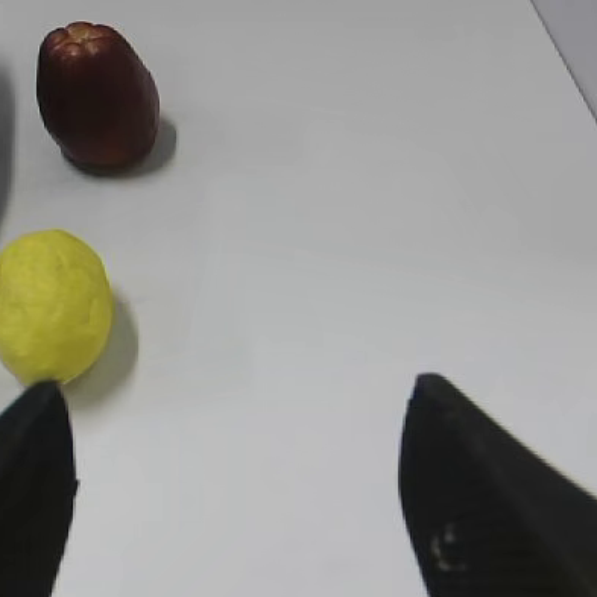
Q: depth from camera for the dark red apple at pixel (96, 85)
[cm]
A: ~37 cm
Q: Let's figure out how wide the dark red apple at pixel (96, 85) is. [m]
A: ~0.06 m
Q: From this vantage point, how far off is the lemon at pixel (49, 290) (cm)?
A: ~29 cm
